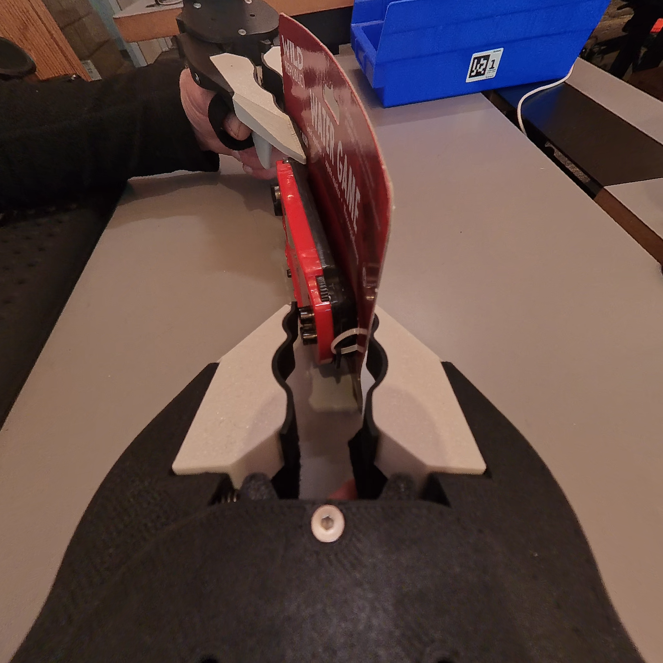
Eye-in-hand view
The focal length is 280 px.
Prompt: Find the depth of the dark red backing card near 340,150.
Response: ~0.113 m.

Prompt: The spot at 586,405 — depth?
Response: ~0.168 m.

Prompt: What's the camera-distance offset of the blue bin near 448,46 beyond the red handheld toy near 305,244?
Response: ~0.214 m.

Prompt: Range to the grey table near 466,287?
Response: ~0.224 m.

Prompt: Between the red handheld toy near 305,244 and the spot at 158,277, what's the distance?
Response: ~0.196 m.

